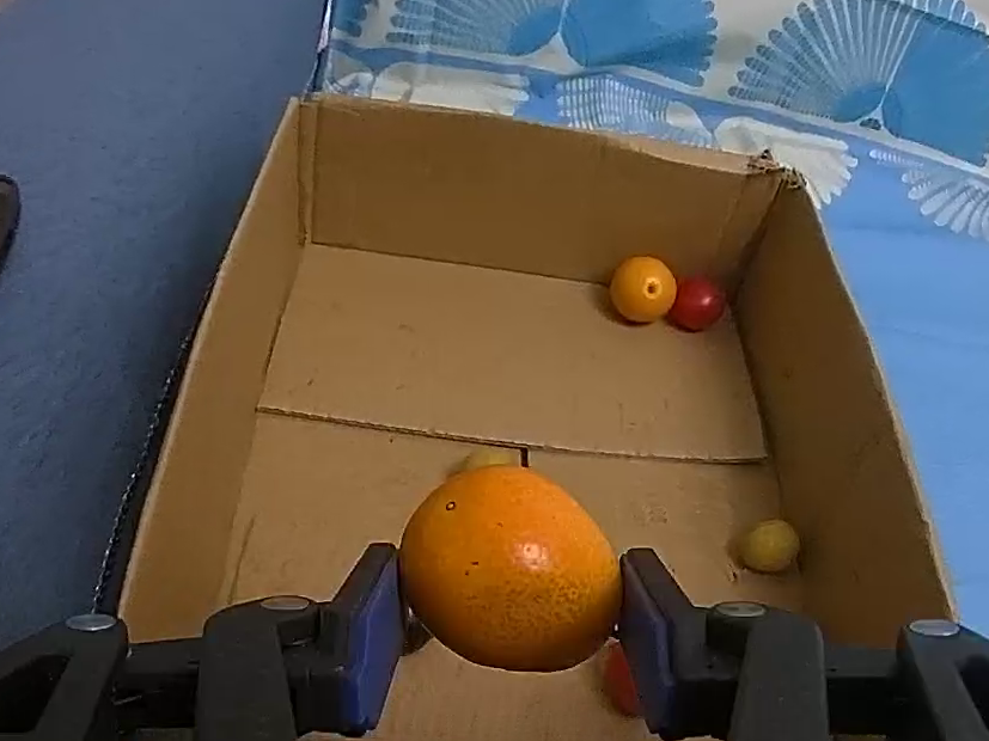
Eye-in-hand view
the depth move for the cardboard box seen at column 406, row 311 to reach the large orange seen at column 512, row 575, relative to the camera, is closer
The cardboard box seen at column 406, row 311 is the target; the vertical direction the large orange seen at column 512, row 575 needs to travel in the image is up.
